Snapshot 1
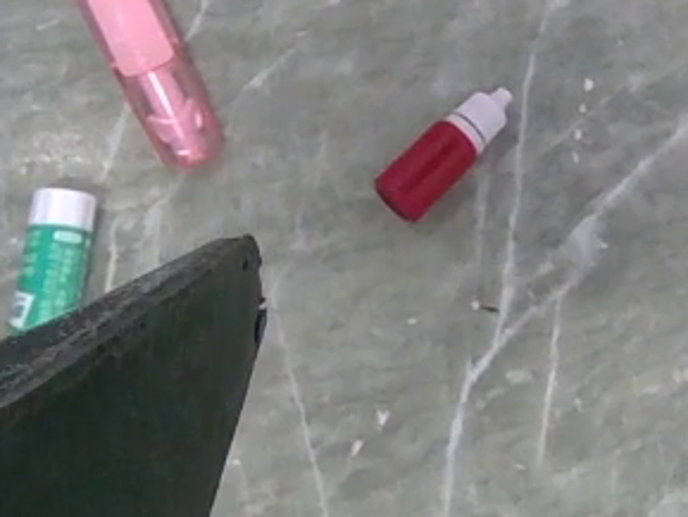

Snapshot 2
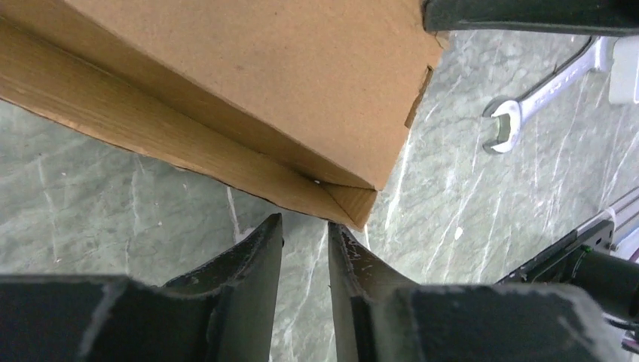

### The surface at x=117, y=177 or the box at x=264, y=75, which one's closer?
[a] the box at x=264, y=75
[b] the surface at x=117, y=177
a

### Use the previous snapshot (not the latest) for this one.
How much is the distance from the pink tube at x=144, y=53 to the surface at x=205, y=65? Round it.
1 in.

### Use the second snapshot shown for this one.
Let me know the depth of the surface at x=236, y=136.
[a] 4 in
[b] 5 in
b

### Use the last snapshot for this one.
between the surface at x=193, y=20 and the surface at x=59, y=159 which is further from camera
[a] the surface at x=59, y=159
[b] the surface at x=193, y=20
a

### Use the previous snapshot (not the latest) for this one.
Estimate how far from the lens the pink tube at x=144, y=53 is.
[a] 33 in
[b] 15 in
b

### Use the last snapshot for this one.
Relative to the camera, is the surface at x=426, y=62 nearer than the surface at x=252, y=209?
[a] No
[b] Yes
b

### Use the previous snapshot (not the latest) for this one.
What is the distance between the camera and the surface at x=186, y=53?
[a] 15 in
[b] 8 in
a

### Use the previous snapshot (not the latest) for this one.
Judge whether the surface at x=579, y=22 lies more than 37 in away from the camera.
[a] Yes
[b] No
b

